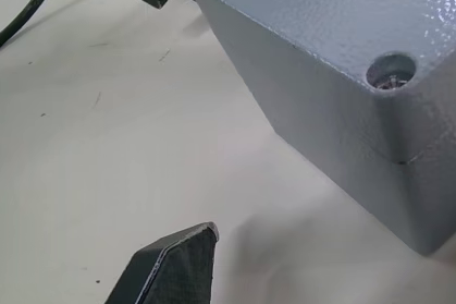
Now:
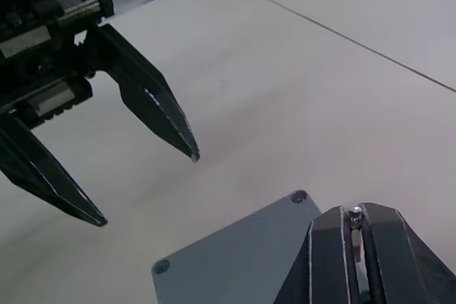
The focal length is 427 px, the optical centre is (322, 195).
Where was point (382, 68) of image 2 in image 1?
out of view
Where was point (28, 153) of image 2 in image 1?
moved
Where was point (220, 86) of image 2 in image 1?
out of view
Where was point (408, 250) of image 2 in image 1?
on the gripper
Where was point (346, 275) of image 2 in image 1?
on the gripper
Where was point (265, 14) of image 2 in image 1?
out of view
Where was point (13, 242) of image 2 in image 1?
[37, 70]
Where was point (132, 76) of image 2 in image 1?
out of view
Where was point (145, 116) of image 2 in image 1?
out of view
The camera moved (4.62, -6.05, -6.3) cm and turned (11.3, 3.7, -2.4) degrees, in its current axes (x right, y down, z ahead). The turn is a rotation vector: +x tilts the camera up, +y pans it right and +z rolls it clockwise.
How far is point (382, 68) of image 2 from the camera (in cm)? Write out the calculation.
Match in image 1: out of view, so can't triangulate
Estimated depth ~ 35.0 cm
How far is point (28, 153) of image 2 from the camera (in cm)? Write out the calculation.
Match in image 1: it moved, so can't triangulate
Estimated depth ~ 16.7 cm
